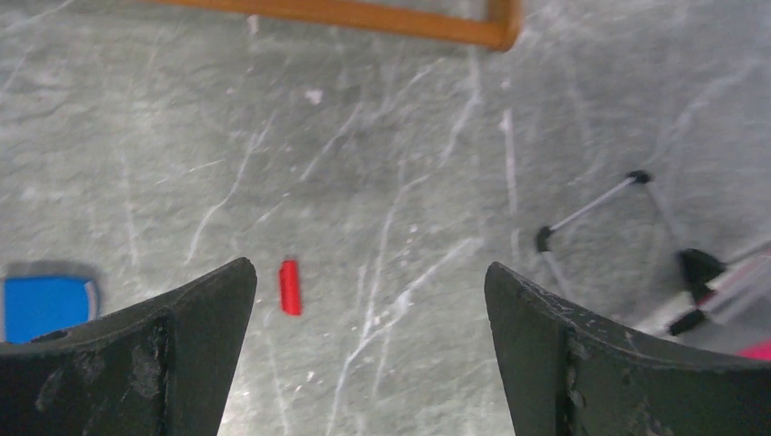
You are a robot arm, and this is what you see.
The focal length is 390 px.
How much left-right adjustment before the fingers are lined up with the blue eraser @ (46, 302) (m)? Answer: left 0.207m
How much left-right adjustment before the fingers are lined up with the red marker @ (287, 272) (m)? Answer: left 0.068m
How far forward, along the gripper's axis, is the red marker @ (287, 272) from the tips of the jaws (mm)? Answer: 76mm
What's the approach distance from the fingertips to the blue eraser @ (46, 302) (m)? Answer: 0.032m
